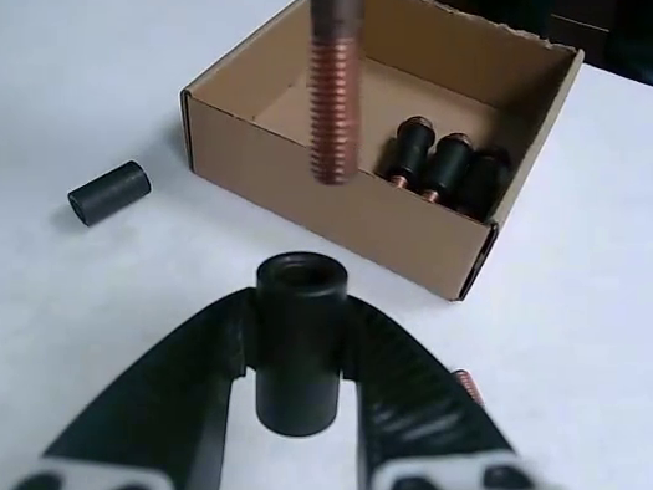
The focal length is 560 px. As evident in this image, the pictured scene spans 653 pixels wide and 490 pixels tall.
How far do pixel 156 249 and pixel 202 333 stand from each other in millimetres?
148

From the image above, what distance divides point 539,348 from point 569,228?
0.080 metres

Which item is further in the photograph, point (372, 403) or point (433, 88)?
point (433, 88)

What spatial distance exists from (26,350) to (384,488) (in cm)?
18.7

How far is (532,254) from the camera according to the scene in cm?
27.8

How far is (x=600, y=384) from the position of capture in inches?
9.24

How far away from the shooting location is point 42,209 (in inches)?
10.45

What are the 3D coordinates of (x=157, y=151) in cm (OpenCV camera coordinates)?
(-9.1, -5.1, 29.9)

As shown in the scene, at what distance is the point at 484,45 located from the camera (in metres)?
0.330

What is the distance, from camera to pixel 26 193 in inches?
10.64

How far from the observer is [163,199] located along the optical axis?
0.903 feet

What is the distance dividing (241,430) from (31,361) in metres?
0.085

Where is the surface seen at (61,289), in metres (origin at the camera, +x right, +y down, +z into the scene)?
(-0.112, 0.019, 0.236)

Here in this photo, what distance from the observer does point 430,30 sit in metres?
0.340

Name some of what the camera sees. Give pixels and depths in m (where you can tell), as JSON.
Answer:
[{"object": "spare bolt", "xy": [468, 386]}, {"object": "loose black sleeve", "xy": [110, 190], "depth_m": 0.262}]

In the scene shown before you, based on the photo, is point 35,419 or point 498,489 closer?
point 498,489

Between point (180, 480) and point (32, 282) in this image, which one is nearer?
point (180, 480)

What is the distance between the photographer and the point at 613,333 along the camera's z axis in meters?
0.253
